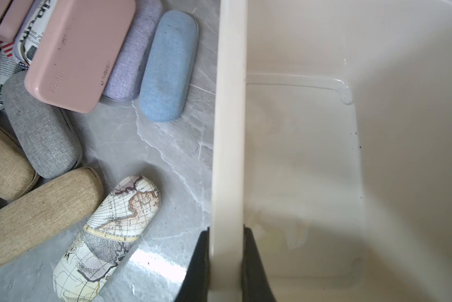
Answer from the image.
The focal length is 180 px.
Would the cream-white plastic tub at (347, 138) appear on the left or right if this photo were shown unmirrored? right
Suppose the picture is shown in a mirror. Does the cream-white plastic tub at (347, 138) then appear on the right? no
If the camera were level and pointing due north, would the pink case at (88, 27) be toward the east or west? west
Which side border of the image, right or left, has more space between it and the pink case at (88, 27)? right
